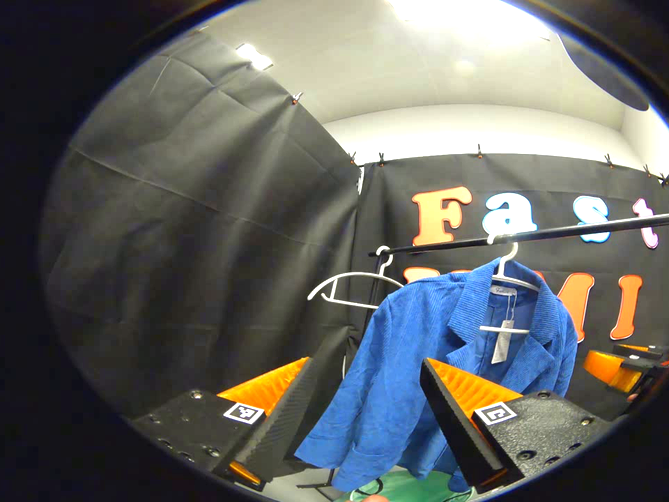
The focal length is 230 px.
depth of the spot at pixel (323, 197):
0.963 metres.
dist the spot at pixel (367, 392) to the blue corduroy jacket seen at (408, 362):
0.098 metres.
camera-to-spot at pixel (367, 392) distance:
0.303 metres.
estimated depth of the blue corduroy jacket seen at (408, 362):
0.292 metres.
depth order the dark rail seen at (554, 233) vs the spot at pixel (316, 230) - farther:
The spot at pixel (316, 230).
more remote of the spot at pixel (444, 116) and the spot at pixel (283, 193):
The spot at pixel (444, 116).
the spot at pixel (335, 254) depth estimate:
1.007 metres.
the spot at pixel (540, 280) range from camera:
0.232 metres.
